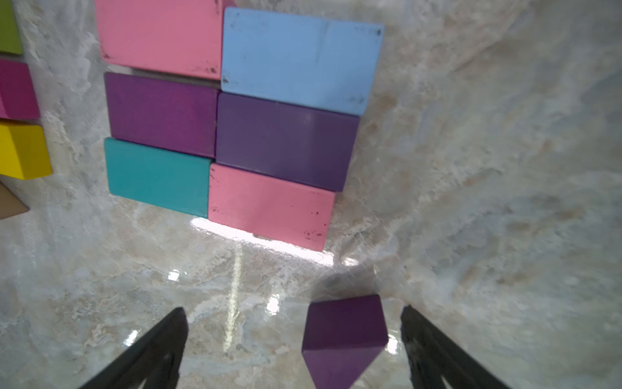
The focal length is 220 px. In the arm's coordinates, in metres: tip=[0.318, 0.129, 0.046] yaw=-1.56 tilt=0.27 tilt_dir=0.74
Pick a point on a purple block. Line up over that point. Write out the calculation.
Purple block: at (163, 114)
Going straight down, the gripper lands at: (309, 270)
Offset right in the picture ≈ -0.070 m
Offset up in the picture ≈ 0.081 m
Picture right, in the arm's axes = (cos(yaw), sin(yaw)) = (cos(-1.56), sin(-1.56)) = (0.011, -1.000)
Picture up, in the arm's axes = (-sin(yaw), cos(yaw)) = (1.000, 0.011)
Move = offset right × picture right + offset up × picture up = -0.070 × (0.011, -1.000) + 0.081 × (1.000, 0.011) = (0.080, 0.071) m
Goal = tip + move = (0.318, 0.129) + (0.080, 0.071) = (0.398, 0.200) m
Distance to move = √(0.080² + 0.071²) = 0.107 m
Lined up to begin with (within 0.02 m)? 0.107 ≥ 0.02, so no
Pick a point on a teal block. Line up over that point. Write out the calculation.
Teal block: at (154, 176)
Going straight down, the gripper lands at: (309, 270)
Offset right in the picture ≈ -0.081 m
Offset up in the picture ≈ 0.052 m
Picture right, in the arm's axes = (cos(yaw), sin(yaw)) = (cos(-1.56), sin(-1.56)) = (0.011, -1.000)
Picture up, in the arm's axes = (-sin(yaw), cos(yaw)) = (1.000, 0.011)
Move = offset right × picture right + offset up × picture up = -0.081 × (0.011, -1.000) + 0.052 × (1.000, 0.011) = (0.051, 0.082) m
Goal = tip + move = (0.318, 0.129) + (0.051, 0.082) = (0.369, 0.211) m
Distance to move = √(0.051² + 0.082²) = 0.097 m
Lined up to begin with (within 0.02 m)? 0.097 ≥ 0.02, so no
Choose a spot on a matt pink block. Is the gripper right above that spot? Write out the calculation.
Matt pink block: at (163, 35)
Going straight down, the gripper lands at: (309, 270)
Offset right in the picture ≈ -0.064 m
Offset up in the picture ≈ 0.111 m
Picture right, in the arm's axes = (cos(yaw), sin(yaw)) = (cos(-1.56), sin(-1.56)) = (0.011, -1.000)
Picture up, in the arm's axes = (-sin(yaw), cos(yaw)) = (1.000, 0.011)
Move = offset right × picture right + offset up × picture up = -0.064 × (0.011, -1.000) + 0.111 × (1.000, 0.011) = (0.110, 0.065) m
Goal = tip + move = (0.318, 0.129) + (0.110, 0.065) = (0.428, 0.194) m
Distance to move = √(0.110² + 0.065²) = 0.128 m
Lined up (within 0.02 m)? 0.128 ≥ 0.02, so no
